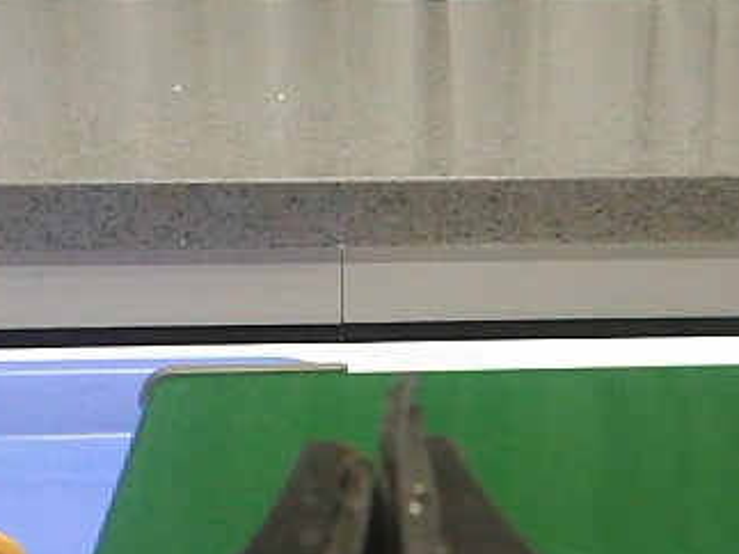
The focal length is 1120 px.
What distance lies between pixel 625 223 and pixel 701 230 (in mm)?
41

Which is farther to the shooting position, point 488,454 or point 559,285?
point 559,285

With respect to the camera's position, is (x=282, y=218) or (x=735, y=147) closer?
(x=282, y=218)

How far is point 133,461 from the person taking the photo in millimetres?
394

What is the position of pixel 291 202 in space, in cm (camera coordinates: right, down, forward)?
(-4.1, -4.0, 59.4)

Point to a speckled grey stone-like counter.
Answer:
(376, 122)

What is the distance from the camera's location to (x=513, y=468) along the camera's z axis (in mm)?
379

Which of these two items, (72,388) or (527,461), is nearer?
(527,461)

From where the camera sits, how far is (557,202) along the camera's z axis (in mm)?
598

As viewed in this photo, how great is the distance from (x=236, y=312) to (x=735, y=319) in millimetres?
280

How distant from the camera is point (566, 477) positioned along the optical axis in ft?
1.220

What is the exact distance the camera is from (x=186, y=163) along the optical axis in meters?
0.619

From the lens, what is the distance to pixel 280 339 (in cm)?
63.5

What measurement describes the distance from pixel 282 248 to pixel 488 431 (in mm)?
235

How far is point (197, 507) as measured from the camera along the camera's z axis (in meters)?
0.365

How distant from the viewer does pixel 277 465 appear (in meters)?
0.384

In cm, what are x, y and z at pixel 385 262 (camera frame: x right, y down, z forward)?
(0.9, -0.8, 61.3)

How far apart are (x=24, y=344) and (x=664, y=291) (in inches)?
14.10
